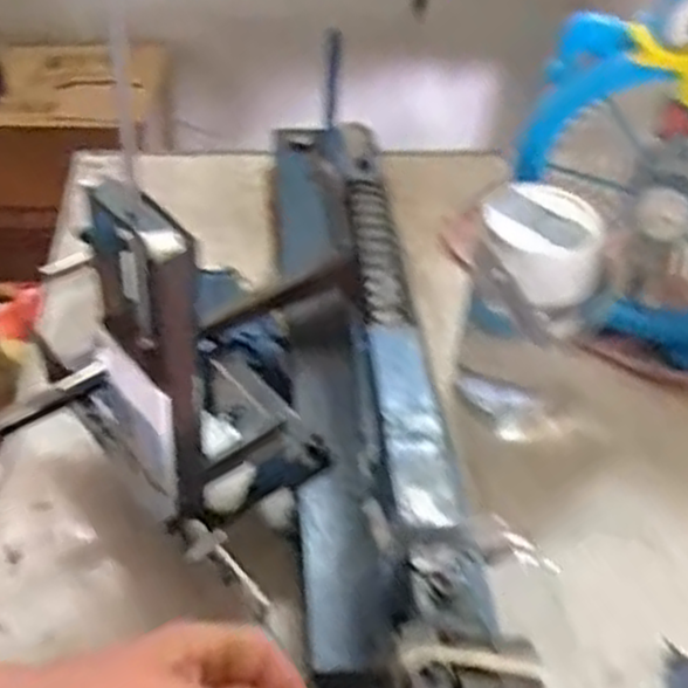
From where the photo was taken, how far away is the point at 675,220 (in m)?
0.674

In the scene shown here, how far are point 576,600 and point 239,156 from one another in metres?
0.551

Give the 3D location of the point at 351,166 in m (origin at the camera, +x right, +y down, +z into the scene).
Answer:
(0.005, -0.120, 0.612)

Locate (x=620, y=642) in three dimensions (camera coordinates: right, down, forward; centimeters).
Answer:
(16.6, 17.8, 58.3)

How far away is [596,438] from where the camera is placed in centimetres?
68.5

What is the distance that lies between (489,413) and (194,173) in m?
0.427

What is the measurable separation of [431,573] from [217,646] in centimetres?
10.2

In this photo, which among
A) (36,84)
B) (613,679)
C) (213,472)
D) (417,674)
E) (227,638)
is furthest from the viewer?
(36,84)

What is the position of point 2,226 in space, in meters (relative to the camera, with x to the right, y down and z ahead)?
(-0.460, -0.158, 1.209)

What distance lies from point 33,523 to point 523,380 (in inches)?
14.30

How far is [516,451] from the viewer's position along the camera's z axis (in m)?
0.672

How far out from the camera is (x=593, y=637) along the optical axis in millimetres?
580

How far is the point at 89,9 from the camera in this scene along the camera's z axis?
1174mm

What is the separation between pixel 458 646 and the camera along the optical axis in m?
0.378

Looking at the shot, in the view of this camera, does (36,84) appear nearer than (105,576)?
No

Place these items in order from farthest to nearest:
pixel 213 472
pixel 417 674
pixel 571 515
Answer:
pixel 571 515
pixel 213 472
pixel 417 674

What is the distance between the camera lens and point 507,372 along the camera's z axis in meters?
0.710

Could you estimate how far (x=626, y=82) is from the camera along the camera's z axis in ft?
2.053

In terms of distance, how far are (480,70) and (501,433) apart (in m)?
0.776

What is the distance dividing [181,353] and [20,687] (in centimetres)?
15.1

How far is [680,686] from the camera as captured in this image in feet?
1.786

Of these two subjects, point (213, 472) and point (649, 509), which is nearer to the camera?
point (213, 472)

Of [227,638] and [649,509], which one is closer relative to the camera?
[227,638]
